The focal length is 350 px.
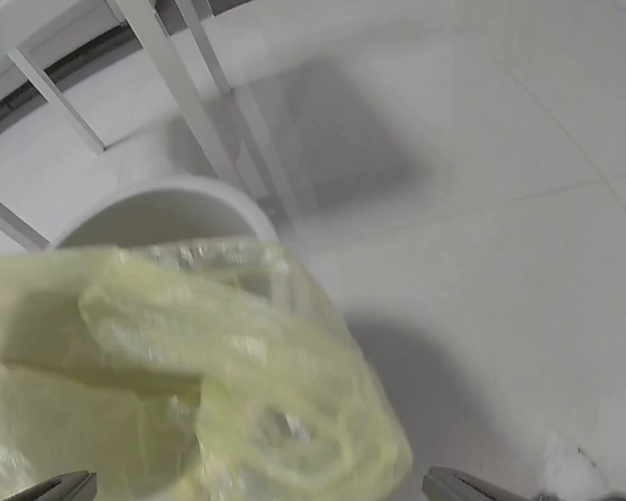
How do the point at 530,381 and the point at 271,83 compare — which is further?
the point at 271,83

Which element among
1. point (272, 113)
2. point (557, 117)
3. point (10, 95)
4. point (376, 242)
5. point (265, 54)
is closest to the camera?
point (376, 242)

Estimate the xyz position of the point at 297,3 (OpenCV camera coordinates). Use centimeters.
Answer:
(-2.2, -74.7, 97.5)

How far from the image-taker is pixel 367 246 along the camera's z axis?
1.501 feet

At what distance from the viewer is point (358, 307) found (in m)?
0.414

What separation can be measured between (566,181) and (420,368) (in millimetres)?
342

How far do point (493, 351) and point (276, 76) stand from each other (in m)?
0.668

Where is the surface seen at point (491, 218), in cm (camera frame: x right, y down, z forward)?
(23.1, -4.5, 44.5)

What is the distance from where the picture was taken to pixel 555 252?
0.403 meters

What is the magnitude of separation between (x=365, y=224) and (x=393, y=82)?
33.5 centimetres

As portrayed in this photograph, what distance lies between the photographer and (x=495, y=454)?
0.986ft

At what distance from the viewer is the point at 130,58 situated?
105.8 centimetres

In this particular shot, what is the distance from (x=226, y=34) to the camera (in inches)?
37.30

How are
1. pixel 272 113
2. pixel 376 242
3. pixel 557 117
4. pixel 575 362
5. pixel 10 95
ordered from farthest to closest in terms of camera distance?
pixel 10 95 → pixel 272 113 → pixel 557 117 → pixel 376 242 → pixel 575 362

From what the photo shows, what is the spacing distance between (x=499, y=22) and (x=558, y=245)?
61.6cm

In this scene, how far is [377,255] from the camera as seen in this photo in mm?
448

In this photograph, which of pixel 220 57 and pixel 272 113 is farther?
pixel 220 57

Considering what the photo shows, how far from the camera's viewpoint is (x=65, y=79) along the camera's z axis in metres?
1.186

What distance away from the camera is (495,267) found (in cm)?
40.8

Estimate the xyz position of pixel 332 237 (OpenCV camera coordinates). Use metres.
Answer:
(0.026, -0.018, 0.476)

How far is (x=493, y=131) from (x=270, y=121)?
14.98 inches

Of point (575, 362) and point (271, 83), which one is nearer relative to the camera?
point (575, 362)

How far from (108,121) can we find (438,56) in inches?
31.83
